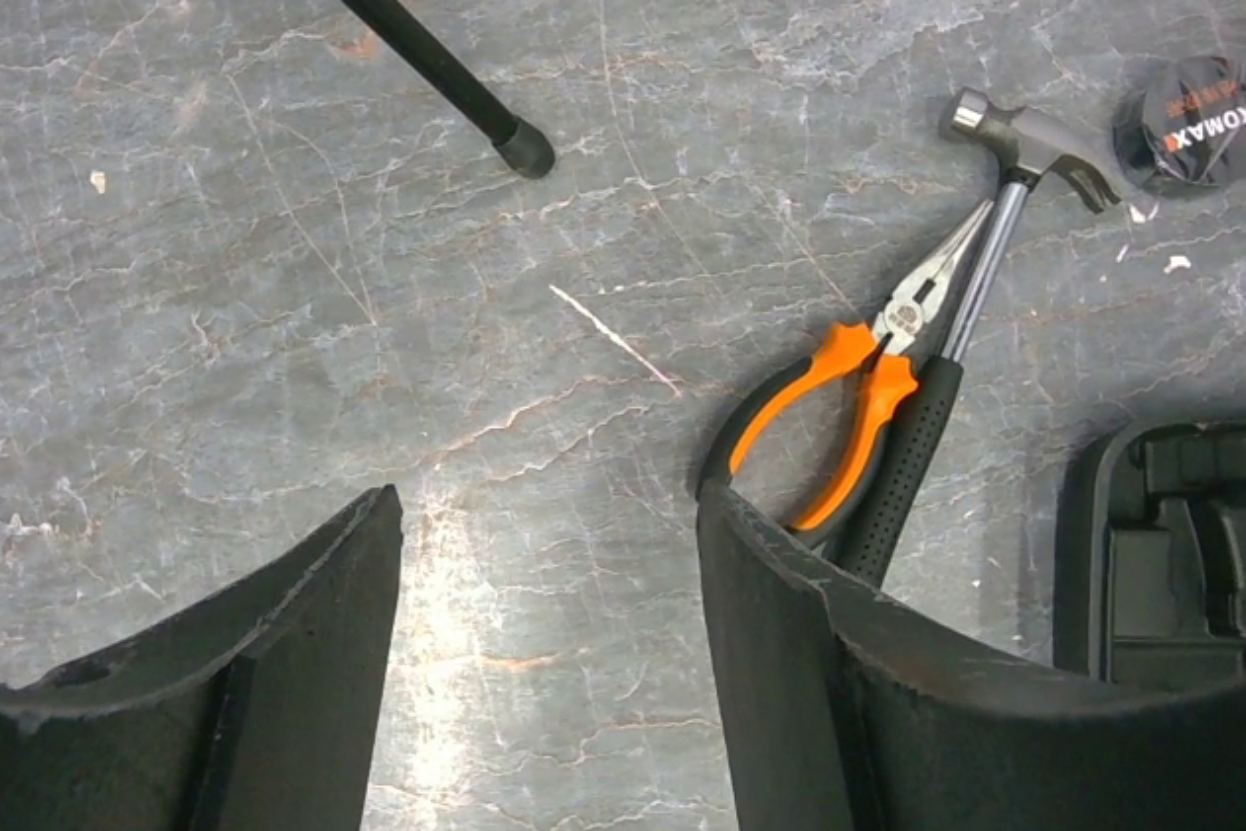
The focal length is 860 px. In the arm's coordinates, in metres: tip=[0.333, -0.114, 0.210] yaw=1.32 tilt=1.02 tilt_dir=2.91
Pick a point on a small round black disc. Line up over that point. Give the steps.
Small round black disc: pixel (1201, 121)
Going straight down, the gripper lands at: (571, 516)
Gap right in the image ≈ 0.246 m
Gap up in the image ≈ 0.151 m
Image right, in the arm's axes = (cos(yaw), sin(yaw)) = (cos(1.32), sin(1.32)) = (0.248, 0.969)
Image up, in the arm's axes = (-sin(yaw), cos(yaw)) = (-0.969, 0.248)
Move = gap right × image right + gap up × image up = 0.246 × (0.248, 0.969) + 0.151 × (-0.969, 0.248) = (-0.085, 0.276) m
New position = tip + move = (0.333, -0.114) + (-0.085, 0.276) = (0.248, 0.162) m
Distance to move = √((-0.085)² + 0.276²) = 0.289 m
Lined up to begin with (within 0.02 m)? 0.289 ≥ 0.02, so no
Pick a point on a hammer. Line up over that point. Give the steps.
Hammer: pixel (1000, 245)
Going straight down, the gripper lands at: (571, 516)
Gap right in the image ≈ 0.170 m
Gap up in the image ≈ 0.105 m
Image right, in the arm's axes = (cos(yaw), sin(yaw)) = (cos(1.32), sin(1.32)) = (0.248, 0.969)
Image up, in the arm's axes = (-sin(yaw), cos(yaw)) = (-0.969, 0.248)
Move = gap right × image right + gap up × image up = 0.170 × (0.248, 0.969) + 0.105 × (-0.969, 0.248) = (-0.060, 0.191) m
New position = tip + move = (0.333, -0.114) + (-0.060, 0.191) = (0.273, 0.077) m
Distance to move = √((-0.060)² + 0.191²) = 0.200 m
Lined up to begin with (within 0.02 m)? 0.200 ≥ 0.02, so no
